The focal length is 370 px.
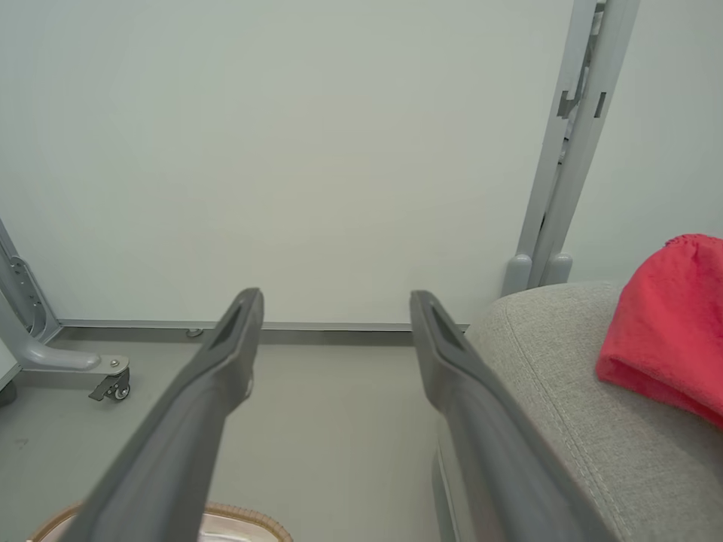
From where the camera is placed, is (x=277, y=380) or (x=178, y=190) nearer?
(x=178, y=190)

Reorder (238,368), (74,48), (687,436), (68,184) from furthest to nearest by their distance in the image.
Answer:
(68,184)
(74,48)
(687,436)
(238,368)

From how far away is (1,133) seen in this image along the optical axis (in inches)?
21.30

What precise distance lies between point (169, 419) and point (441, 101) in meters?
0.583

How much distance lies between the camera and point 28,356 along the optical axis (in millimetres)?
619

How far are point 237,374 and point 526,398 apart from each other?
29.5 centimetres

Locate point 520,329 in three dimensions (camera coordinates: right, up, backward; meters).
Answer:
(0.152, -0.057, -0.373)

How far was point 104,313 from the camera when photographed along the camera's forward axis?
742 mm

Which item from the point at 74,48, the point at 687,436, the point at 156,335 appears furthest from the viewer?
the point at 156,335

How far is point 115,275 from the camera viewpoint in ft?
2.273

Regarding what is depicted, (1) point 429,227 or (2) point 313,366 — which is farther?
(2) point 313,366

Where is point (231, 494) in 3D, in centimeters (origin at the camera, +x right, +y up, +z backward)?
(-19.6, -33.9, -53.7)

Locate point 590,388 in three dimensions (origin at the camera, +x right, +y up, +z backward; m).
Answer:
(0.172, -0.089, -0.295)

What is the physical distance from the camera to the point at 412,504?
1.770 ft

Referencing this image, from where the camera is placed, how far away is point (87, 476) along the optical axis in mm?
543

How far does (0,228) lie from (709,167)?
124.3cm

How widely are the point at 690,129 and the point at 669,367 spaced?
0.538m

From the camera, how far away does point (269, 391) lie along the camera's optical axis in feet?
2.307

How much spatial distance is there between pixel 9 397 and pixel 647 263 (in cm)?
101.6

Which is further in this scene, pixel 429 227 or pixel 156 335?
pixel 156 335

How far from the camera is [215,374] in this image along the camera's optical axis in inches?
3.08

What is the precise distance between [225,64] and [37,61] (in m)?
0.292

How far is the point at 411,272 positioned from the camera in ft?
2.310
